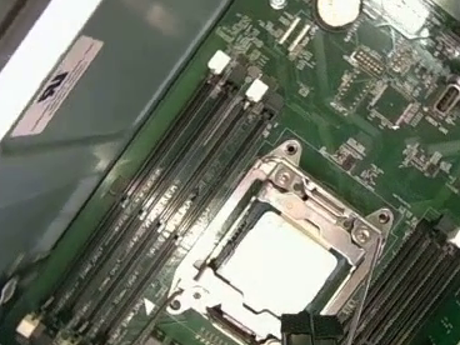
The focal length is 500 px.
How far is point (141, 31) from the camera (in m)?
0.154
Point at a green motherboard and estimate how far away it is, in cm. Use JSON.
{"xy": [408, 103], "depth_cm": 24.0}
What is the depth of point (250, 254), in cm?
23.4
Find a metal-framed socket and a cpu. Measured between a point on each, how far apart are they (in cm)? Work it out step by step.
Metal-framed socket: pixel (358, 234), depth ~ 23.6 cm
Cpu: pixel (276, 259), depth ~ 23.4 cm
Offset across the image ~ 4.0 cm
Depth offset = 23.6 - 23.4 = 0.2 cm
Straight-line distance = sqrt(offset across the image**2 + depth offset**2) = sqrt(4.0**2 + 0.2**2) = 4.0 cm
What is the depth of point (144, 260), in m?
0.240
